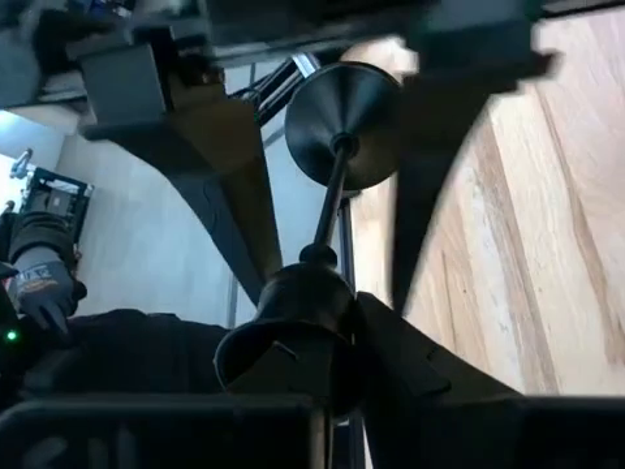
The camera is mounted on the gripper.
Okay, point (542, 100) versus point (595, 170): which one's closer to the camera?
point (595, 170)
depth check: point (620, 387) beyond point (594, 37)? Answer yes or no.
no
nearer the camera? point (485, 334) or point (242, 43)
point (242, 43)
What's the camera depth reading for point (522, 296) (centimetres)?
around 33.1 centimetres
